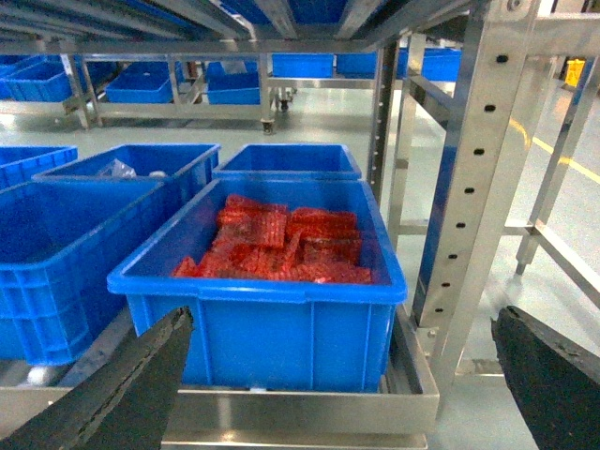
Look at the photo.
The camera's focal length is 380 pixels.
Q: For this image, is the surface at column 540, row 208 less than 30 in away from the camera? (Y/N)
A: N
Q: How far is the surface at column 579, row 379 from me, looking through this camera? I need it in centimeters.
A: It's about 7.5 cm away.
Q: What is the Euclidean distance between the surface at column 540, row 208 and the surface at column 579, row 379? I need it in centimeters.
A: Looks like 127.3 cm.
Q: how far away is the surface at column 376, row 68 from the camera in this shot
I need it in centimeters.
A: Around 100.9 cm.
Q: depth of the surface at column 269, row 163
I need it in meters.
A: 1.291 m or so.
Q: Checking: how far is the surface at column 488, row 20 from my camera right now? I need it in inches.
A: The surface at column 488, row 20 sits about 14.0 in away.
